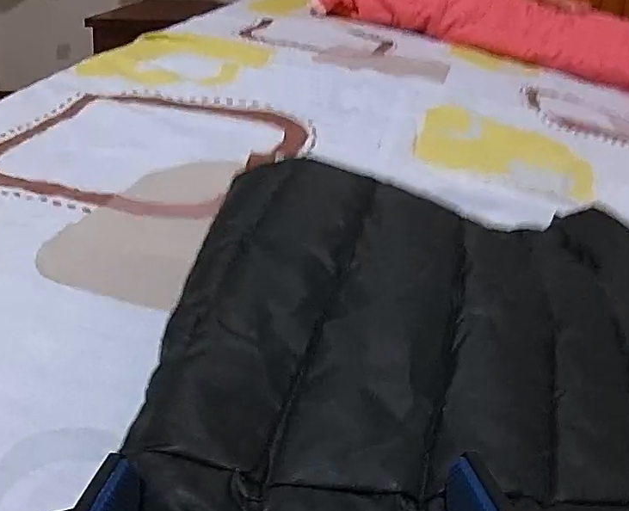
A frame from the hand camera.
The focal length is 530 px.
Q1. What distance separates the nightstand at (139, 18) from the camera?
A1. That's 128.2 cm.

Q2. Let me check the distance from the pink pillow at (518, 31) to the nightstand at (139, 18).
A2. Just about 94.3 cm.

Q3. Does the point at (271, 393) sit beyond the 30 cm mark from the camera?
A3. no

Q4. How far is the pink pillow at (518, 31) from me, looking through this camera?
A4. Roughly 95.8 cm.

Q5. The point at (92, 373) further away than the point at (604, 241)?
A5. no

